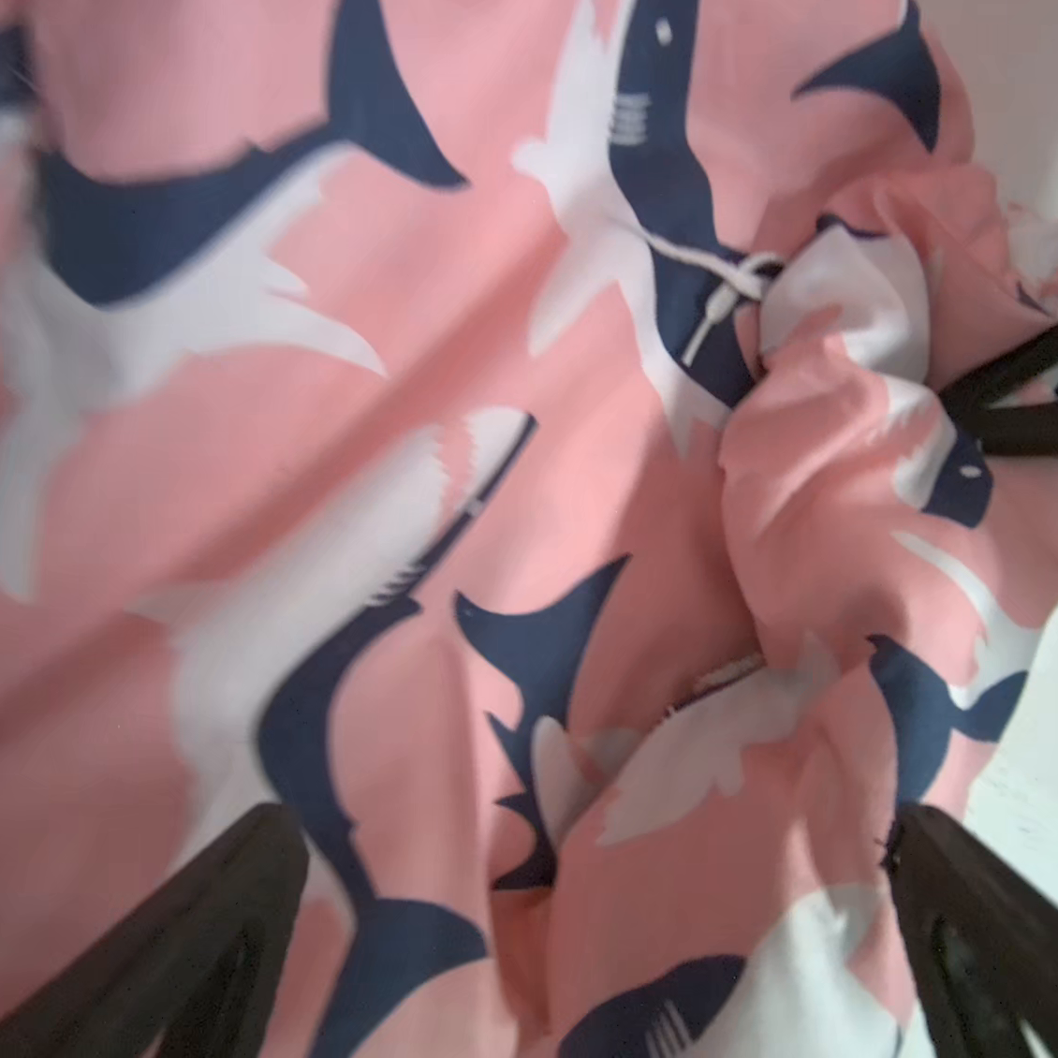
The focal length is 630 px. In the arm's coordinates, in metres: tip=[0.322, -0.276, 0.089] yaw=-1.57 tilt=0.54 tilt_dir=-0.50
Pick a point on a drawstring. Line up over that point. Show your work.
Drawstring: at (741, 283)
Going straight down, the gripper lands at: (513, 691)
Gap right in the image ≈ 0.067 m
Gap up in the image ≈ 0.106 m
Image right, in the arm's axes = (cos(yaw), sin(yaw)) = (cos(-1.57), sin(-1.57)) = (0.001, -1.000)
Image up, in the arm's axes = (-sin(yaw), cos(yaw)) = (1.000, 0.001)
Move = gap right * image right + gap up * image up = 0.067 * (0.001, -1.000) + 0.106 * (1.000, 0.001) = (0.106, -0.067) m
New position = tip + move = (0.322, -0.276) + (0.106, -0.067) = (0.428, -0.343) m
Distance to move = sqrt(0.106^2 + (-0.067)^2) = 0.125 m
Lined up already (within 0.02 m)? 0.125 >= 0.02, so no
